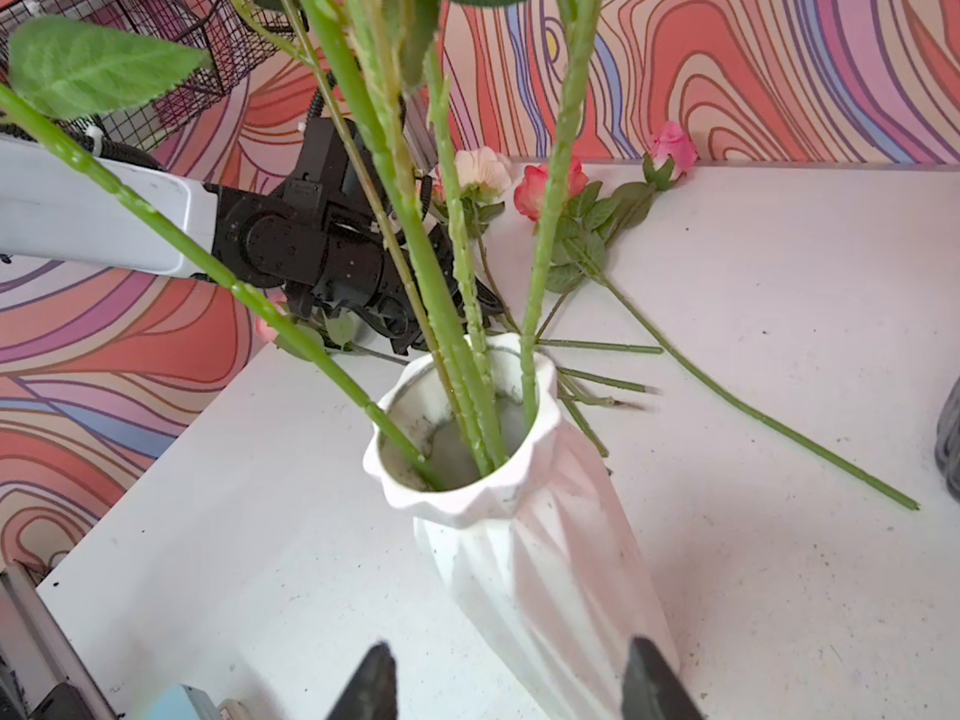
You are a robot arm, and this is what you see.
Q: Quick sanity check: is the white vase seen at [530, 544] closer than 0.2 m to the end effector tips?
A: Yep
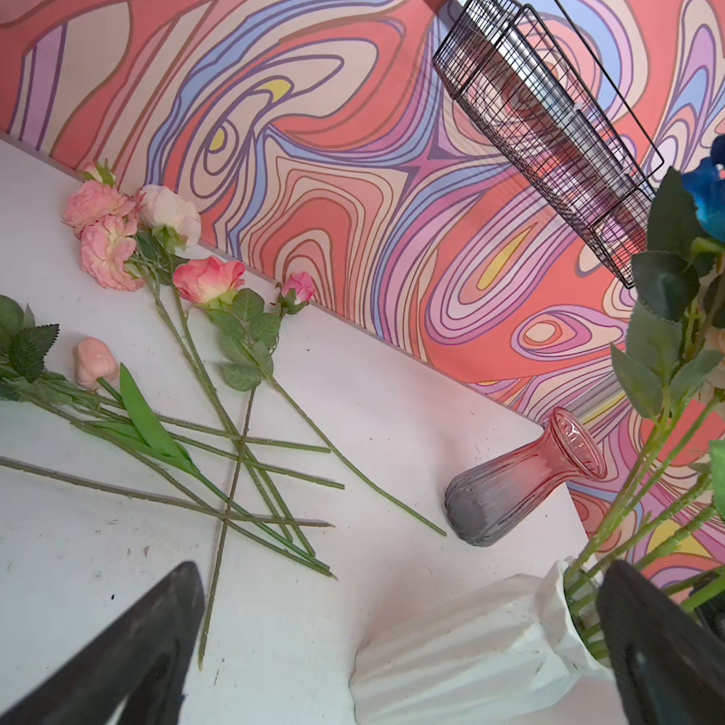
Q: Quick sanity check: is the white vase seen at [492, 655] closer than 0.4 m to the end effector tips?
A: Yep
